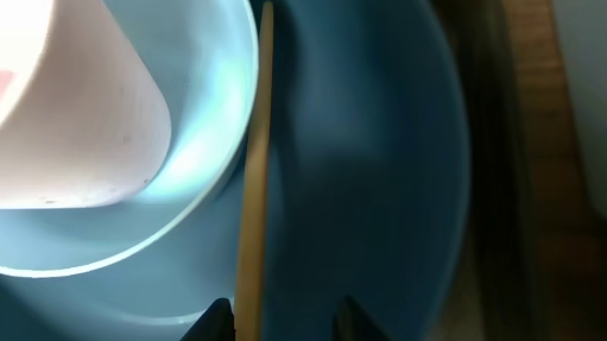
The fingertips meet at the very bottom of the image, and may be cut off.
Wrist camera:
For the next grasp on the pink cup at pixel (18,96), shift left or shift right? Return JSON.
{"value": "left"}
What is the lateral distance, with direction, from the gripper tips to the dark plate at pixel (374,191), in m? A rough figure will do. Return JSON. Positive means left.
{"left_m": -0.03}
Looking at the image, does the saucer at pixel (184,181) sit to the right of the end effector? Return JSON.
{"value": false}
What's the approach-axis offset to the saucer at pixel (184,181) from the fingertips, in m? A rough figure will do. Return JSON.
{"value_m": 0.06}
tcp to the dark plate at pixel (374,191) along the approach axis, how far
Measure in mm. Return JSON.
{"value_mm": 51}
